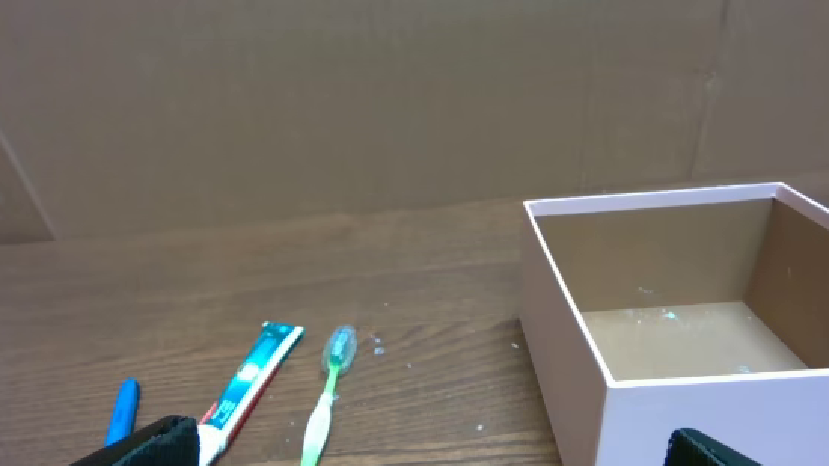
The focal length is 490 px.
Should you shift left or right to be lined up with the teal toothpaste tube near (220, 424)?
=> Left.
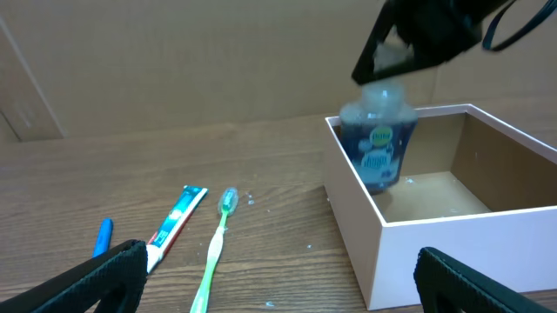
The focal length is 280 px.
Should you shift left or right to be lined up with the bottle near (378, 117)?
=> Right.
